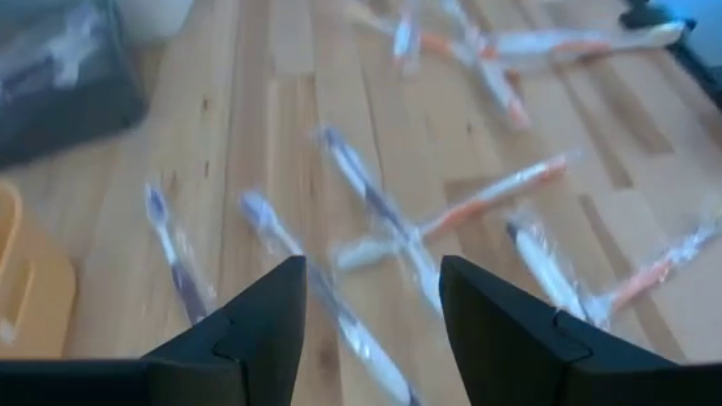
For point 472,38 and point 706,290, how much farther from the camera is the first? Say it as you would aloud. fifteen centimetres
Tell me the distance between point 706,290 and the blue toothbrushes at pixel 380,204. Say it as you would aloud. twenty centimetres
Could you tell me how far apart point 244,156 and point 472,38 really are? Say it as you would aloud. twenty-four centimetres
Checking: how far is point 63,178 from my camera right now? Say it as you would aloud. thirty-four centimetres
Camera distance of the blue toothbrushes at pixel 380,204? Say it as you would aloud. thirty centimetres
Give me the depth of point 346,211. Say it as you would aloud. thirty-one centimetres
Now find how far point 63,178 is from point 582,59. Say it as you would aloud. forty-six centimetres
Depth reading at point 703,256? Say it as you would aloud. twenty-seven centimetres
